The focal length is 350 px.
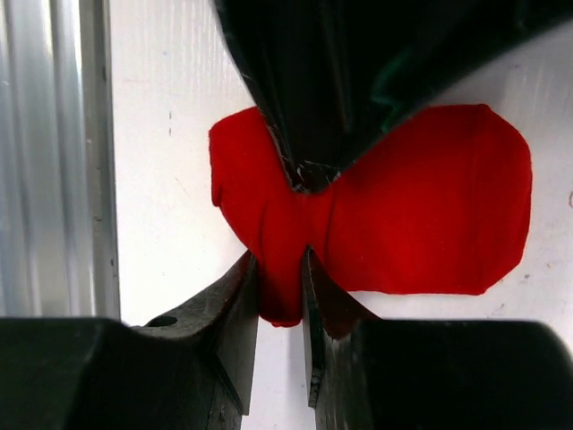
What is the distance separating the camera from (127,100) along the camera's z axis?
178mm

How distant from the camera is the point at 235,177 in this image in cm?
14.2

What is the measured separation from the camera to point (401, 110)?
0.10 meters

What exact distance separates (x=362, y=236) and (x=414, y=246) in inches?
0.90

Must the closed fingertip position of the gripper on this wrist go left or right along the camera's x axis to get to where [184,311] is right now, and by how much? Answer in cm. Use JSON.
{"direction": "left", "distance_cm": 2.1}

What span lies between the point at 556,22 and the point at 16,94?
0.24 metres

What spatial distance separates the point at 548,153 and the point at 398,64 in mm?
94

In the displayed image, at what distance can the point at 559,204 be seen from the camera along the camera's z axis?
0.467 ft

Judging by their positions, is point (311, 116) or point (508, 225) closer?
point (311, 116)

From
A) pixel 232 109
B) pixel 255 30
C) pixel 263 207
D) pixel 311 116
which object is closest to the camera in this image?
pixel 255 30

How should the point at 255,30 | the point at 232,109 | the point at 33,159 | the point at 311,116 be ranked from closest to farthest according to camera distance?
1. the point at 255,30
2. the point at 311,116
3. the point at 232,109
4. the point at 33,159

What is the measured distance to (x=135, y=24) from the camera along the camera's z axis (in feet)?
0.56

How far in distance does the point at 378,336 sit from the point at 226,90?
0.15 meters

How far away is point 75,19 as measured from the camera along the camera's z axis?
0.17 meters

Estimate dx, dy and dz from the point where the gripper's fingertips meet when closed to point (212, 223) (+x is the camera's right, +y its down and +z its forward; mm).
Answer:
(-36, -13, 31)

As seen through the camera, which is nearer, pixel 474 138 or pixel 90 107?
pixel 474 138

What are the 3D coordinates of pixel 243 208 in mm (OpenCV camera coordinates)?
(-20, -2, 139)

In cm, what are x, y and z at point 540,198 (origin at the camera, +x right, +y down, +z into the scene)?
(10.2, -0.6, 14.3)

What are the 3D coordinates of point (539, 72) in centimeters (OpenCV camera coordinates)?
(9.6, -5.5, 13.5)

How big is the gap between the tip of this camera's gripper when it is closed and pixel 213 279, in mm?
55

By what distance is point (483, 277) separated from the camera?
0.14 metres

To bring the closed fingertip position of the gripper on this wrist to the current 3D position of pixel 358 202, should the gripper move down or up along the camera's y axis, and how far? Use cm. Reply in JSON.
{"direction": "up", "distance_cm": 2.3}

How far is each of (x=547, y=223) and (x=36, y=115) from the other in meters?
0.26

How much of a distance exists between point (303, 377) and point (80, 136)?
175 millimetres

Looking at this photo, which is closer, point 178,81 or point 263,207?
point 263,207

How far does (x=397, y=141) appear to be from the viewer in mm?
146

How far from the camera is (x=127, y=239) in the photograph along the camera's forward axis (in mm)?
194
